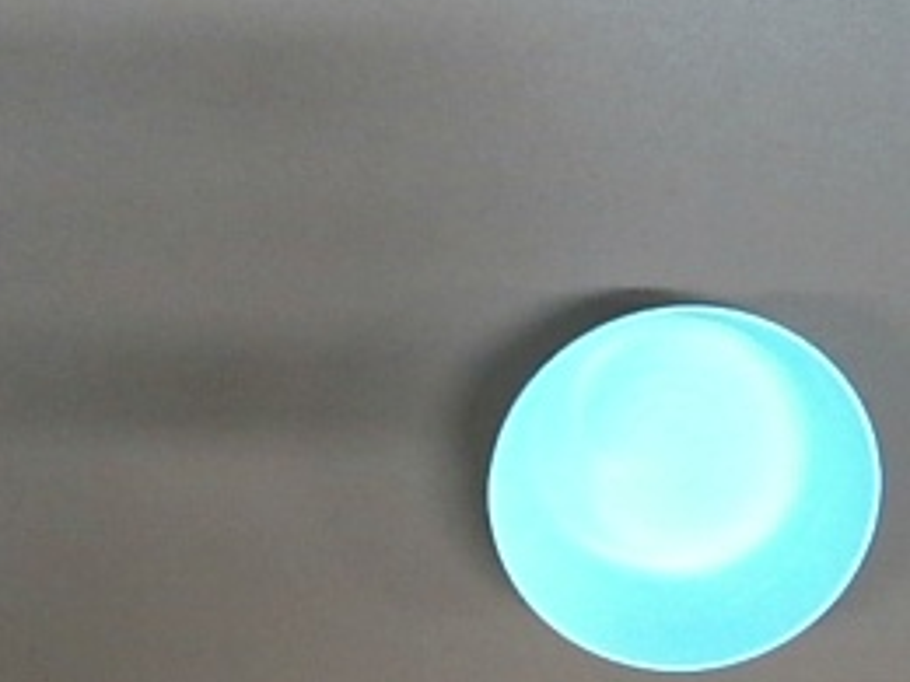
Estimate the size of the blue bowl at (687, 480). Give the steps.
True span ≈ 12.6 cm
Opposite edges: (488, 487), (880, 487)
Span in the image = 880 − 488 = 392 px
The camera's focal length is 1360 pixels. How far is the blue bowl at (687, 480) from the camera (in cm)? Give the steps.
Depth = focal length × true span / span in the image = 1360 × 12.6 / 392 = 43.7 cm
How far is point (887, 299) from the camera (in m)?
0.441
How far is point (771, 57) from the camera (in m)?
0.421
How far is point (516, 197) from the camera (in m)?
0.438
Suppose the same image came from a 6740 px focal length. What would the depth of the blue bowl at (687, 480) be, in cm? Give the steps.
Depth = focal length × true span / span in the image = 6740 × 12.6 / 392 = 216.6 cm
